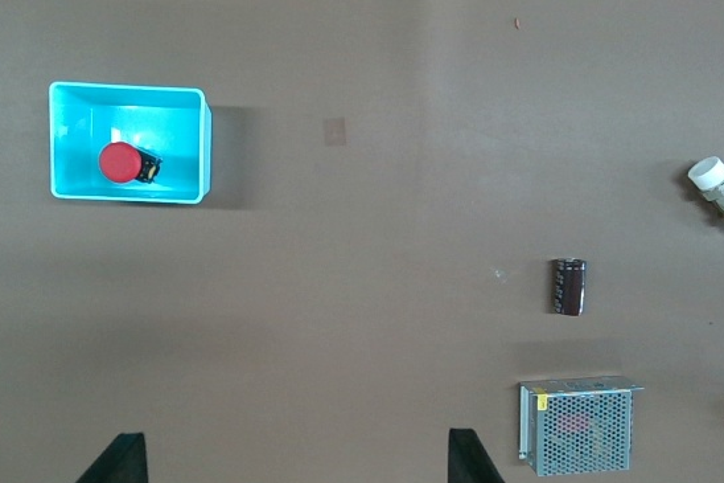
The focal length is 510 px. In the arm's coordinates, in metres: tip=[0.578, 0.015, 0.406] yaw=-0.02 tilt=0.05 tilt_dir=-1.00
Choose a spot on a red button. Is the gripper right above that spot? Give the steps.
Red button: at (120, 164)
Going straight down, the gripper lands at: (313, 256)
Error right in the image: about -0.178 m
Error up in the image: about 0.101 m
Image right, in the arm's axes = (cos(yaw), sin(yaw)) = (cos(-0.02), sin(-0.02)) = (1.000, -0.020)
Image up, in the arm's axes = (-sin(yaw), cos(yaw)) = (0.020, 1.000)
Move = error right * image right + error up * image up = -0.178 * (1.000, -0.020) + 0.101 * (0.020, 1.000) = (-0.176, 0.105) m
Goal = tip + move = (0.578, 0.015) + (-0.176, 0.105) = (0.402, 0.120) m
Length of the move = sqrt((-0.176)^2 + 0.105^2) = 0.205 m
Lined up (within 0.02 m)? 0.205 >= 0.02, so no
